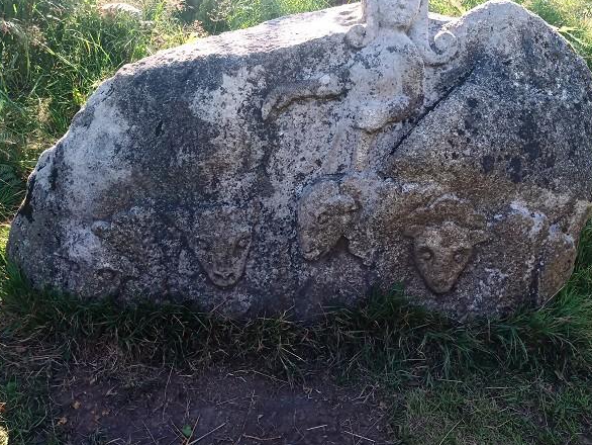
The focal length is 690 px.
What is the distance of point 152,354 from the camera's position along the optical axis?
3.04 m

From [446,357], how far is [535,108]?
3.77ft

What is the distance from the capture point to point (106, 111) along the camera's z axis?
3.00 metres

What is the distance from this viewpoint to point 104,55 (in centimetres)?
493

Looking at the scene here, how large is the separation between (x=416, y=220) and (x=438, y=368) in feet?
2.18

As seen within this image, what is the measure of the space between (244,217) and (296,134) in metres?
0.42

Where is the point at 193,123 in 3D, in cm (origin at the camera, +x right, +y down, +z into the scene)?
(-43, -41, 290)

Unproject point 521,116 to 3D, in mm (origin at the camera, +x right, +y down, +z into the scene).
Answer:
(971, -454, 2905)

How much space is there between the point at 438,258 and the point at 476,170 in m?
0.42

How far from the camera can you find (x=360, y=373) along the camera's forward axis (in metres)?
3.01

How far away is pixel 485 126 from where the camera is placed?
288 centimetres

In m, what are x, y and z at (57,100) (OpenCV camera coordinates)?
(-1.59, -0.81, 4.66)

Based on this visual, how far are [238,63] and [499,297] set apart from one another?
156 centimetres

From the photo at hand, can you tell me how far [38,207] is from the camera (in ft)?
10.1

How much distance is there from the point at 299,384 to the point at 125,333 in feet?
2.60

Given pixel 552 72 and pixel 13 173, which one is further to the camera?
pixel 13 173

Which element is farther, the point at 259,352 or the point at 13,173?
the point at 13,173

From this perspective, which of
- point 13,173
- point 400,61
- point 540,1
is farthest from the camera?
point 540,1

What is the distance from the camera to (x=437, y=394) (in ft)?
9.60

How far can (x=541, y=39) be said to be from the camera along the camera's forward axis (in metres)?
2.98

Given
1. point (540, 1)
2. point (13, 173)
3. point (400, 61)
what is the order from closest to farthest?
point (400, 61) → point (13, 173) → point (540, 1)

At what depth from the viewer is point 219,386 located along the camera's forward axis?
297 centimetres

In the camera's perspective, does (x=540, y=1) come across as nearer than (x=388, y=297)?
No
